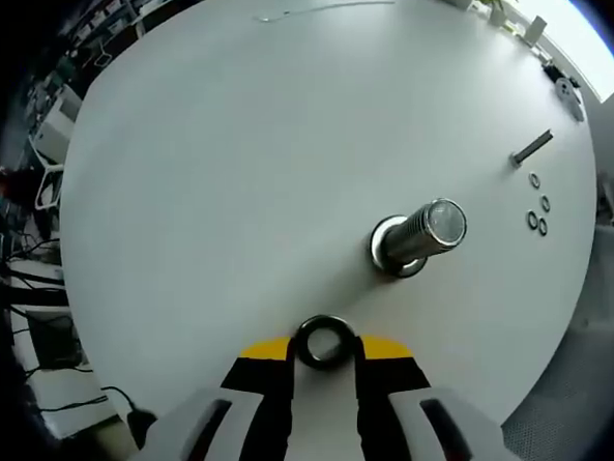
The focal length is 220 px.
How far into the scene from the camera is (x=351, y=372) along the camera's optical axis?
11.5cm

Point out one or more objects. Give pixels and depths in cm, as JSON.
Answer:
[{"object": "stud", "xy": [419, 236], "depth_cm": 7.3}, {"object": "washer", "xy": [325, 342], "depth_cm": 12.1}]

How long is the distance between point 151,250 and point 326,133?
16.6 cm

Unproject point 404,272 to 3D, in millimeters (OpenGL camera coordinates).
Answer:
(55, -24, -115)

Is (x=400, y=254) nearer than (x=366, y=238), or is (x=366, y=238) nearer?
(x=400, y=254)

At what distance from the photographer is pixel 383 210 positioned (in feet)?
0.45

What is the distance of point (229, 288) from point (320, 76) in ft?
0.65

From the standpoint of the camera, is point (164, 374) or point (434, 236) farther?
point (164, 374)

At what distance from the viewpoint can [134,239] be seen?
0.15 metres

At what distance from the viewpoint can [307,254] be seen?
13.5 cm

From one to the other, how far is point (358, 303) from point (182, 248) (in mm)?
129

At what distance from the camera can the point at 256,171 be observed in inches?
5.96

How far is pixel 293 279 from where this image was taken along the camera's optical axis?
13.2 cm

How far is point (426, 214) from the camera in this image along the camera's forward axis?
0.07m

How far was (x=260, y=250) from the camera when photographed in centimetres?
13.8

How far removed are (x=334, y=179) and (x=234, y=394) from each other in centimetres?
13.3

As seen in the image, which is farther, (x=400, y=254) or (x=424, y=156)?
(x=424, y=156)

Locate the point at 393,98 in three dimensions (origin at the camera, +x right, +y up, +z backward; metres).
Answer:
(0.076, 0.120, -0.161)
